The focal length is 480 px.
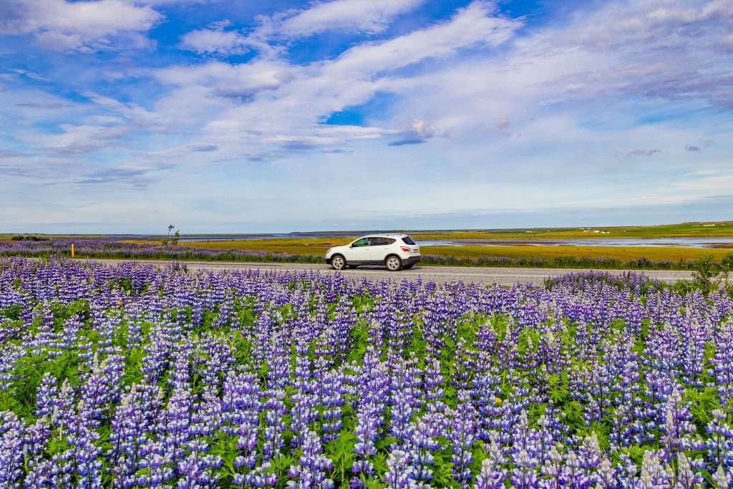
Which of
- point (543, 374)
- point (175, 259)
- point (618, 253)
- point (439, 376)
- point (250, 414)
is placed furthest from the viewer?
point (618, 253)

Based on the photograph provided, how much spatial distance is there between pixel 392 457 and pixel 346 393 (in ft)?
5.93

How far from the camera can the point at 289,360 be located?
253 inches

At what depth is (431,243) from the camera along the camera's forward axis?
7912 centimetres

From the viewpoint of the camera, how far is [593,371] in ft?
17.6

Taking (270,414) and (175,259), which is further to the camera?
(175,259)

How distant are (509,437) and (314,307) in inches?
263

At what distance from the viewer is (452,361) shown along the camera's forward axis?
658 cm

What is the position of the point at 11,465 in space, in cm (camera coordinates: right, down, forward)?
(-293, 182, 392)

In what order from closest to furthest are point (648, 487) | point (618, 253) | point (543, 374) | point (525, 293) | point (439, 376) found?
1. point (648, 487)
2. point (439, 376)
3. point (543, 374)
4. point (525, 293)
5. point (618, 253)

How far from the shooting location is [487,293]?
35.1 ft

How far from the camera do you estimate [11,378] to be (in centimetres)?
591

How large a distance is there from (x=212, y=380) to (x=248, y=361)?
109 centimetres

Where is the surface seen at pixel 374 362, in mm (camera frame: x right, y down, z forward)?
(88, 1267, 5102)

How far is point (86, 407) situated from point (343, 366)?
2649mm

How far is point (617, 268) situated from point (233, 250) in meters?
29.5

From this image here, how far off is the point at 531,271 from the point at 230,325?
72.6 ft

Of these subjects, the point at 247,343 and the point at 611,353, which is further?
the point at 247,343

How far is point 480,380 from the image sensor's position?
5.41 meters

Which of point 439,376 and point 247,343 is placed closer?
point 439,376

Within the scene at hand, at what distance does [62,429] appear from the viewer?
4.65m

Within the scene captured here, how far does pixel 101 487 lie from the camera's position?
3754mm

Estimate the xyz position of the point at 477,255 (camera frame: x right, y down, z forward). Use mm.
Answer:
(8908, 922, 38312)
